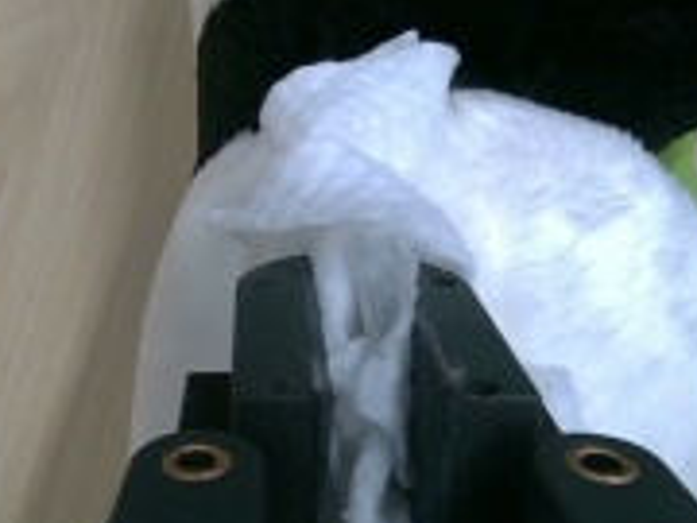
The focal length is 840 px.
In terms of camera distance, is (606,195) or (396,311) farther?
(606,195)

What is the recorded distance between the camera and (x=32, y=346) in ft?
0.73

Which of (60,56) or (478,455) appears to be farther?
(60,56)

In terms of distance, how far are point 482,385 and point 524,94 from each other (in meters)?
0.09

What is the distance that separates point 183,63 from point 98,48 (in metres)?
0.03

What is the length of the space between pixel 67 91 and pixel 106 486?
125 mm

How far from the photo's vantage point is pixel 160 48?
273mm

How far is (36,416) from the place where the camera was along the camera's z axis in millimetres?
215

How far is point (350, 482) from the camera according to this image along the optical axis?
3.37 inches

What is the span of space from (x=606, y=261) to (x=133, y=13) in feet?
0.70

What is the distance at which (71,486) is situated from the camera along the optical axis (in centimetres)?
21.0

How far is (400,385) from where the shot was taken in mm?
90

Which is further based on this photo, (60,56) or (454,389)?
(60,56)

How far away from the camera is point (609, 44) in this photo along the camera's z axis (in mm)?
149

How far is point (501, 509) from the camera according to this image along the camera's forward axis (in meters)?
0.08

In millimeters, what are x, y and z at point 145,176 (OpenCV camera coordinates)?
(-62, -26, 252)

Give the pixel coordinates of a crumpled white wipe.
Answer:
(350, 172)

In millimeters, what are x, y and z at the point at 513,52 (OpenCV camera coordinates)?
(29, -37, 152)
